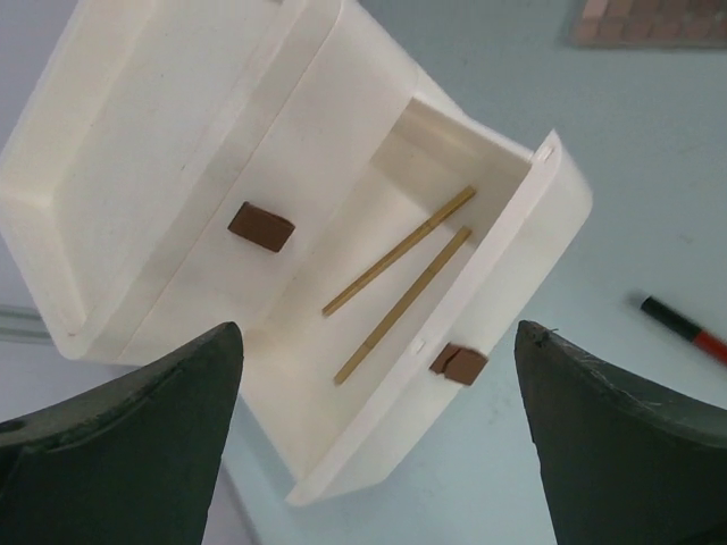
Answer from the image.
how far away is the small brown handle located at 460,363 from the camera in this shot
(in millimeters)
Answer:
roughly 281 millimeters
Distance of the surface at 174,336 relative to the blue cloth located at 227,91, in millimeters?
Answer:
The camera can't see the blue cloth from here.
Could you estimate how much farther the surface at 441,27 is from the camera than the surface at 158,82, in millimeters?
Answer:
roughly 176 millimeters
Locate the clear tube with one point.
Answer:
This photo doesn't show any clear tube.
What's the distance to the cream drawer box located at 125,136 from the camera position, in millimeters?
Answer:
roughly 343 millimeters
